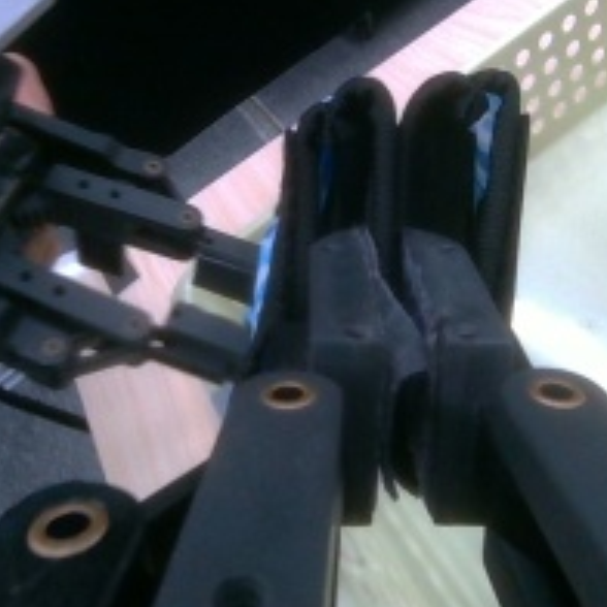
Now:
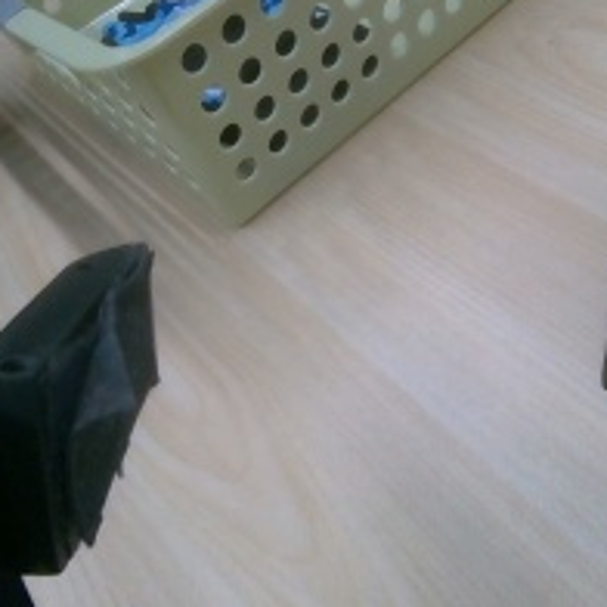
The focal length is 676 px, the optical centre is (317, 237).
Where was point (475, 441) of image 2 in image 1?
out of view
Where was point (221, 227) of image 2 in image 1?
out of view
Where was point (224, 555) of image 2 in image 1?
out of view
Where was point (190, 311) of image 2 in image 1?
out of view
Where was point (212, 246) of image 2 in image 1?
out of view
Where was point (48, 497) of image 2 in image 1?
on the gripper
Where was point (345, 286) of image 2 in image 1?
out of view
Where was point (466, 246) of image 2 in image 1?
out of view
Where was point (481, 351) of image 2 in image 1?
out of view
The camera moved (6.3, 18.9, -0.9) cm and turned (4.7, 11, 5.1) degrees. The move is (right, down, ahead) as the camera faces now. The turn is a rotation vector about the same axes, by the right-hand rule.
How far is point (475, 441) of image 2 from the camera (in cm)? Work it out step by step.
Same point in image 1: out of view, so can't triangulate
Estimated depth ~ 17.4 cm
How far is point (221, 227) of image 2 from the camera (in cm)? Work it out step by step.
Same point in image 1: out of view, so can't triangulate
Estimated depth ~ 24.6 cm
